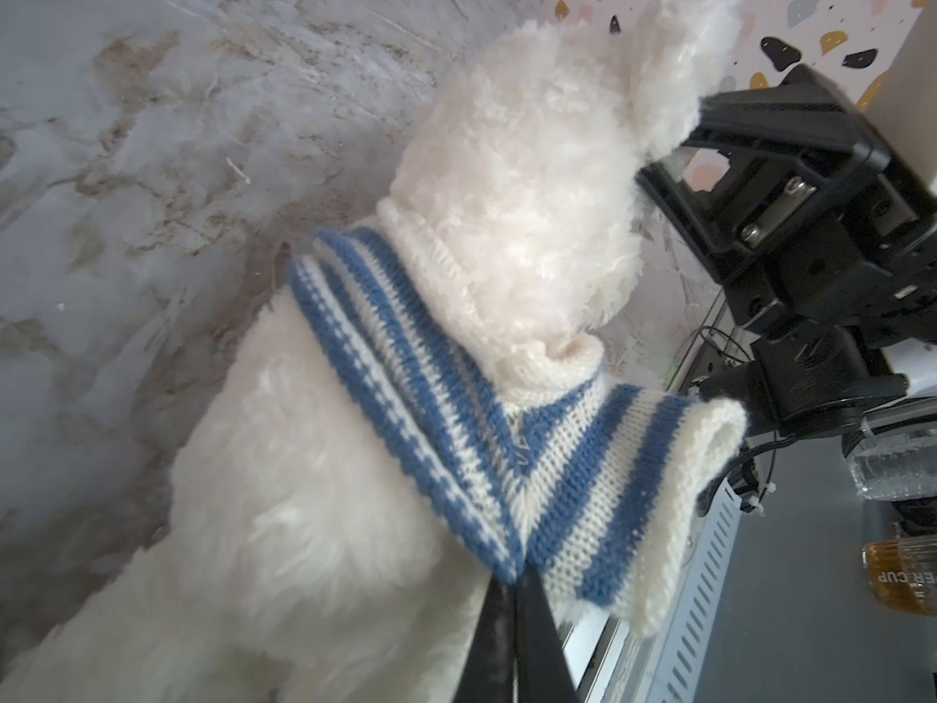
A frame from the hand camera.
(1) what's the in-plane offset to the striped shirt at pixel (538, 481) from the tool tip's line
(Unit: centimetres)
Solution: Right: 1 cm / up: 2 cm.
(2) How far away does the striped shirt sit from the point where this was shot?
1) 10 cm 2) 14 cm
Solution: 1
